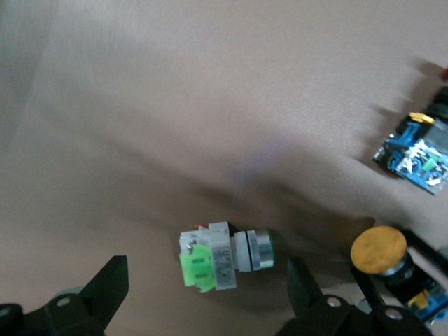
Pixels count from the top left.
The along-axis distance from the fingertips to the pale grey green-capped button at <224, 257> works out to 1.3 cm.
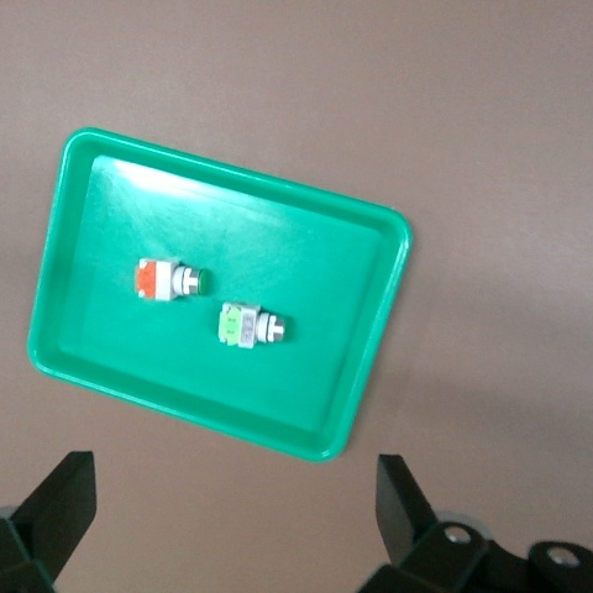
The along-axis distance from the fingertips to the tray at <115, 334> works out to 33.8 cm.
